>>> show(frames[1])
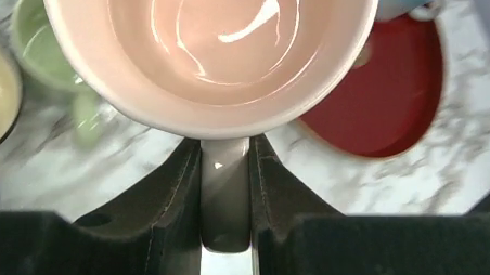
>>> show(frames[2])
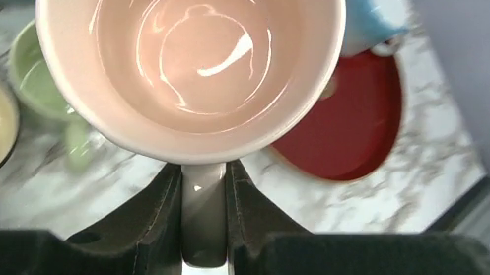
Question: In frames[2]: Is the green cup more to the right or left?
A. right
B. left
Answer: B.

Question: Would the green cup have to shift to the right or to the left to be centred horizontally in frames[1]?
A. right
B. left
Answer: A.

